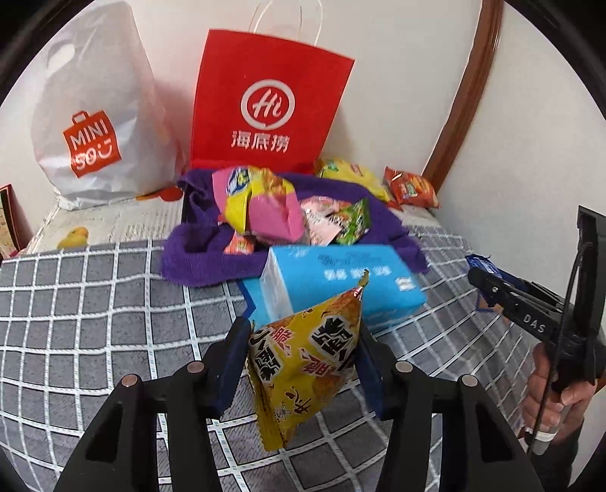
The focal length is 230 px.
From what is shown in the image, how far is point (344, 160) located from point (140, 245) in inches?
17.94

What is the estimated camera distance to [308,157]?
384mm

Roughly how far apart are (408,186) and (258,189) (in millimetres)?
491

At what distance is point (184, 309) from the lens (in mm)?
203

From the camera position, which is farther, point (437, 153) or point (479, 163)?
point (437, 153)

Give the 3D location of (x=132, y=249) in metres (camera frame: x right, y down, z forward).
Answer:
(-0.192, -0.015, 0.219)

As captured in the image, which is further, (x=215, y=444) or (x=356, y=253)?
(x=356, y=253)

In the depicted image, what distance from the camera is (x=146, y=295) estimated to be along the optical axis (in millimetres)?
195

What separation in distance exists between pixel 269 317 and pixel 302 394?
5.32 inches

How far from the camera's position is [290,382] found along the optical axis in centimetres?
8.9

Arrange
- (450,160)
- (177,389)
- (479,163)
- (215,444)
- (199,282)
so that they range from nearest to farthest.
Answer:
(177,389) < (215,444) < (199,282) < (479,163) < (450,160)

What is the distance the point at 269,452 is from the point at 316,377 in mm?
108

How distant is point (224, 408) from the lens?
0.218ft

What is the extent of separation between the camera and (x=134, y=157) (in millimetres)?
246

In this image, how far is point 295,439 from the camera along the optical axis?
0.477 feet

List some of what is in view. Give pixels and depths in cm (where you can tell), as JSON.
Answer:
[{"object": "red paper bag", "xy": [265, 102], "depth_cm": 29.2}, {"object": "white plastic bag", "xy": [95, 114]}, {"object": "yellow packet", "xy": [303, 363], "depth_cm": 8.9}]

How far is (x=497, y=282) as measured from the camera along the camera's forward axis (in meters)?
0.152

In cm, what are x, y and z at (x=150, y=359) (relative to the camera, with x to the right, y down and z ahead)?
(-12.7, 8.3, 15.7)
